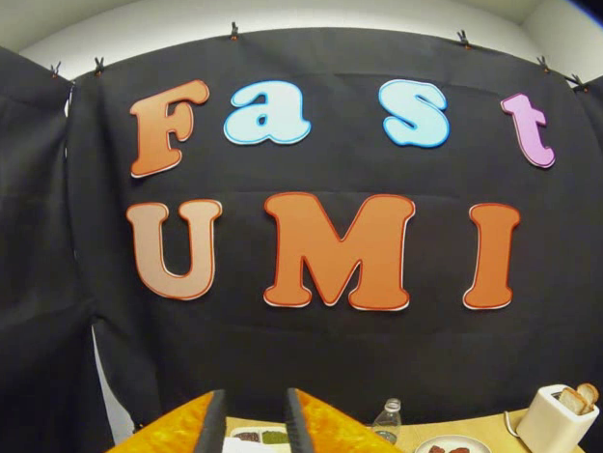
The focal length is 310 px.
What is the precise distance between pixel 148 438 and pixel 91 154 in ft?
3.613

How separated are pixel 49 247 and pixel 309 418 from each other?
38.77 inches

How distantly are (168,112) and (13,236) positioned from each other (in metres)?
0.619

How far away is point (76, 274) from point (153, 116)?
0.647 m

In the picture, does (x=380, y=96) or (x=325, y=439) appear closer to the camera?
(x=325, y=439)

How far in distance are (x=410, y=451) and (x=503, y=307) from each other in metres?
0.458

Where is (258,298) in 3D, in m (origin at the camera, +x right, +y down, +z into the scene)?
(-0.108, 0.207, 0.752)

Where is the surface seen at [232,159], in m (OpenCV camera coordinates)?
(-0.175, -0.202, 0.778)

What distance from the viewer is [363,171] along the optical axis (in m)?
0.715

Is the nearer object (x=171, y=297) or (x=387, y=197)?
(x=387, y=197)

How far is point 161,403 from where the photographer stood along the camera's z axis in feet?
2.880

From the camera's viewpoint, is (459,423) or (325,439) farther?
(459,423)

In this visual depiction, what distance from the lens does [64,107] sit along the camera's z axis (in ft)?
2.738

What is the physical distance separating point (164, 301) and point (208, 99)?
69.3 centimetres

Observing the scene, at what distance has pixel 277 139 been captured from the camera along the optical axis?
765 mm

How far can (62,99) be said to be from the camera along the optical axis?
82.1cm

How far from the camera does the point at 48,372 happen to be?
579 millimetres

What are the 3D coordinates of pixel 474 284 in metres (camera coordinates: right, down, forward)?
(0.426, 0.139, 0.655)

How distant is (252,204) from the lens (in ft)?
2.488

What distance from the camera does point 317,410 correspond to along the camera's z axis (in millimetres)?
110

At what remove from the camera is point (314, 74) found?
2.485ft
